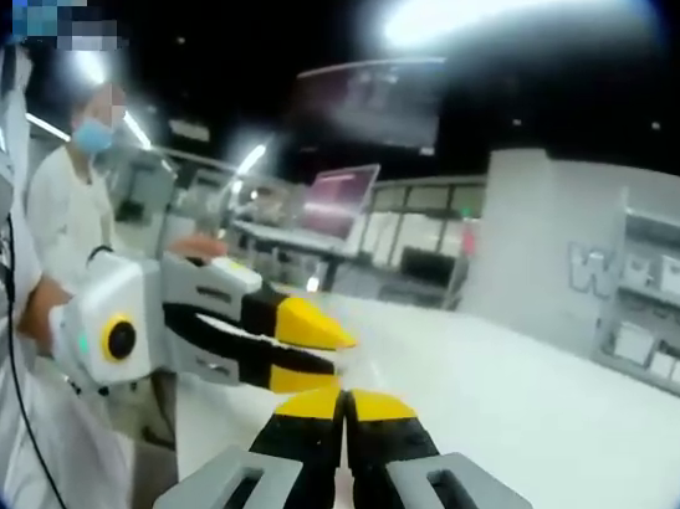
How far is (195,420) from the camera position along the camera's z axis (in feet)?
0.454

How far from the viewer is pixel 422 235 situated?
4.325 m

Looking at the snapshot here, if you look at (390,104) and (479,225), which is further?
(479,225)

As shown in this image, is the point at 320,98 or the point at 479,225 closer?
the point at 320,98

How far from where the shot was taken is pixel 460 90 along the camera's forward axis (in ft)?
7.523

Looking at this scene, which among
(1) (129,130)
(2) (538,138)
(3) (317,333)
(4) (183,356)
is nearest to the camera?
(3) (317,333)

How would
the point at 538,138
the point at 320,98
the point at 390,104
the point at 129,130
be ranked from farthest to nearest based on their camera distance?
the point at 129,130
the point at 538,138
the point at 320,98
the point at 390,104

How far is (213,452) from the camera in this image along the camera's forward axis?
0.116 m

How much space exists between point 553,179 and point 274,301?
11.721 feet

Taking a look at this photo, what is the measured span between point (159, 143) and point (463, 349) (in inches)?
187.09

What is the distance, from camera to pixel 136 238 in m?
3.151

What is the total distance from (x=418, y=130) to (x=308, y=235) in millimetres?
472

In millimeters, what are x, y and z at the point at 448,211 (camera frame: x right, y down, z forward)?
(1775, -718, 4047)

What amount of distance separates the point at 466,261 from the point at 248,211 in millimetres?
3568

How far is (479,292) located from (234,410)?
3.208 m

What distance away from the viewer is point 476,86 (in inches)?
84.14

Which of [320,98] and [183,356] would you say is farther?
[320,98]

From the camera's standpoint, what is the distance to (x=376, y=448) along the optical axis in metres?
0.060

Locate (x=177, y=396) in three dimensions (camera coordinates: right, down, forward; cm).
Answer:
(-12.7, 10.9, 15.4)

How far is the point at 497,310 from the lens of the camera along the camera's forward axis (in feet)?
8.671

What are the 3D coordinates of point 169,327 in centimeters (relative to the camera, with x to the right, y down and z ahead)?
(-10.3, 4.3, 13.1)

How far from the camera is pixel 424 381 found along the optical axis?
31.1 centimetres

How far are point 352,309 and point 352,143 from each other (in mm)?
476
